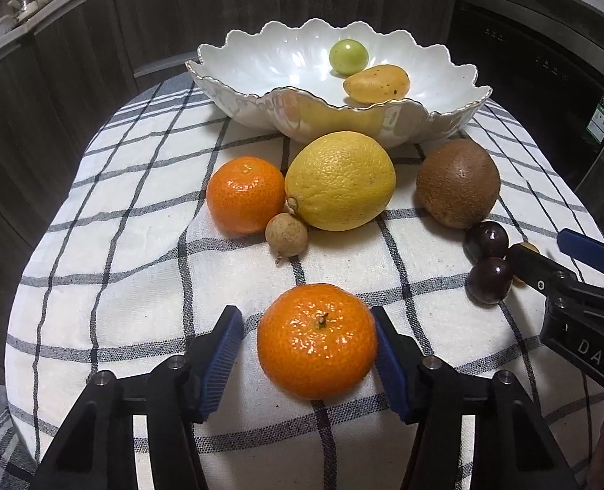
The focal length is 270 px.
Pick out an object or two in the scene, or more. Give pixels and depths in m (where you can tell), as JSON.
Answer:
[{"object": "kiwi", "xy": [459, 183], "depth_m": 0.131}, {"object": "orange mandarin", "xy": [318, 341], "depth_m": 0.084}, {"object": "white scalloped bowl", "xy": [263, 92]}, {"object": "lemon", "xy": [340, 181], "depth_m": 0.121}, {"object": "small yellow mango", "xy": [376, 84], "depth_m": 0.208}, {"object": "green fruit", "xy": [348, 56], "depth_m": 0.247}]

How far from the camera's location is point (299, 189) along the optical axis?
127 millimetres

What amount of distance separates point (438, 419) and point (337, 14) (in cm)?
85.5

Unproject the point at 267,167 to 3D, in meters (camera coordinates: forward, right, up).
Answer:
(0.142, -0.019, 0.043)

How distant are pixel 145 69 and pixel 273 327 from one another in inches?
35.15

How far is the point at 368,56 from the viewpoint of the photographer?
253mm

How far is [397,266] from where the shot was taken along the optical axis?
144 millimetres

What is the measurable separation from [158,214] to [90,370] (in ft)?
0.37

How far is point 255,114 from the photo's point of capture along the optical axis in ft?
0.53

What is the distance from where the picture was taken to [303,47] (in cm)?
28.3

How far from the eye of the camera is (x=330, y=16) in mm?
546

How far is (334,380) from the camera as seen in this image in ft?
0.27

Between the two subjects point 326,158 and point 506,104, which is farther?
point 506,104

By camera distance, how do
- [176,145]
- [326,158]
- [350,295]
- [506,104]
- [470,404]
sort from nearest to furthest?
[470,404] → [350,295] → [326,158] → [176,145] → [506,104]

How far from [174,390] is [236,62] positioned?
31.0cm

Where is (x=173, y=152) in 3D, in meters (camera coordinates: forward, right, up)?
(0.205, -0.113, 0.081)

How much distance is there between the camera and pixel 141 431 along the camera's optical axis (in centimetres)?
8.8

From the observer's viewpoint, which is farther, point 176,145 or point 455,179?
point 176,145
